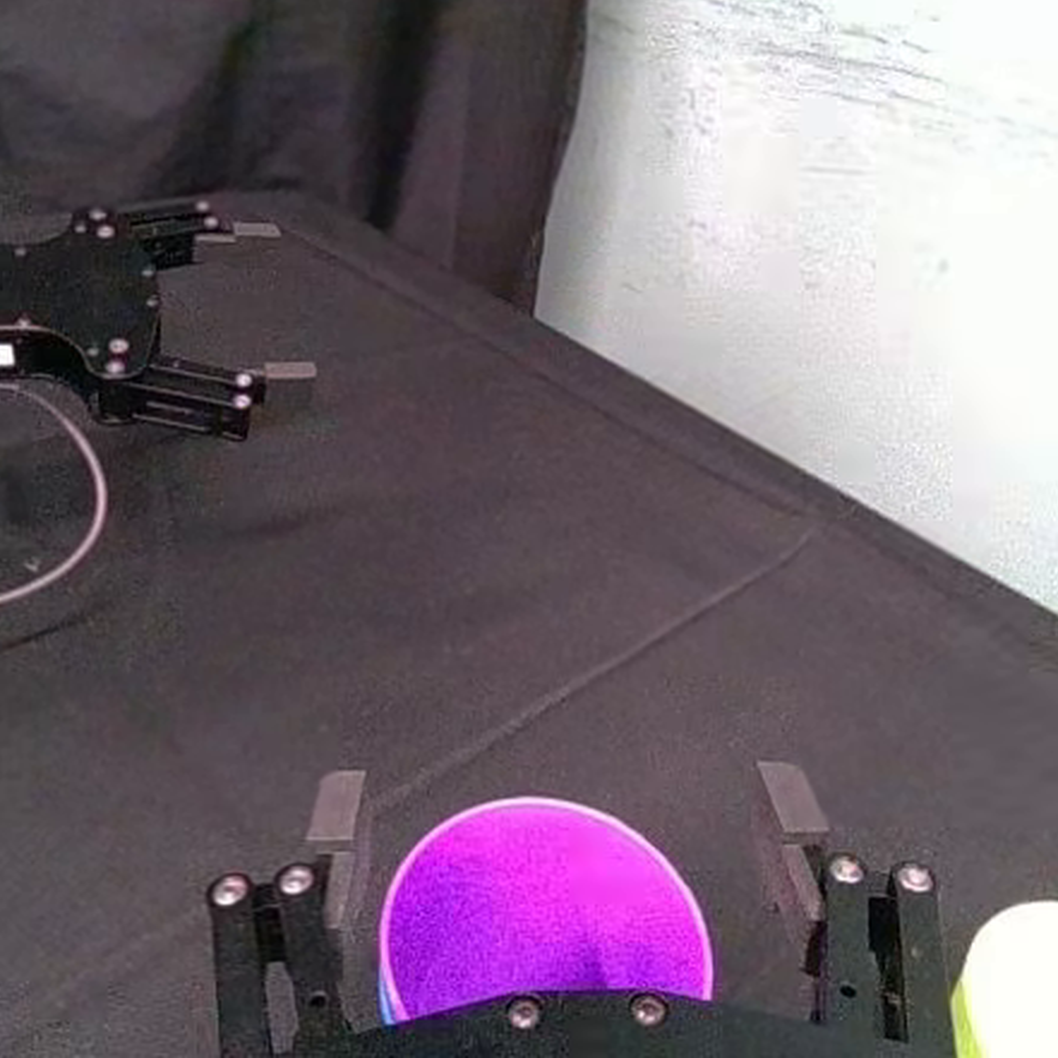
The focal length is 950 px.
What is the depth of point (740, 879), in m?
0.300
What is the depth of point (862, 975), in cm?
13.9
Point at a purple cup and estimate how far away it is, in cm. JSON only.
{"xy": [531, 891], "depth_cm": 21.5}
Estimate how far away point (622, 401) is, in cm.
55.7
